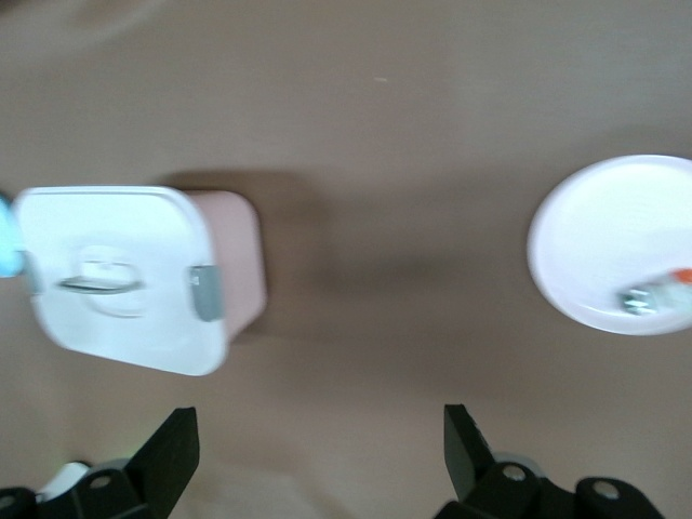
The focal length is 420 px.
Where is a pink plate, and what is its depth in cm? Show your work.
Pixel: (601, 243)
Opposite edges: (609, 159), (609, 331)
Span in the image = 331 - 159 = 172 px
Physical span ≈ 18.1 cm
Depth = focal length · physical span / span in the image = 420 · 18.1 / 172 = 44.2 cm
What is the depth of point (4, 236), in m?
0.839
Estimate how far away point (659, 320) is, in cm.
42.4
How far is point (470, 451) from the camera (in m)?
0.116
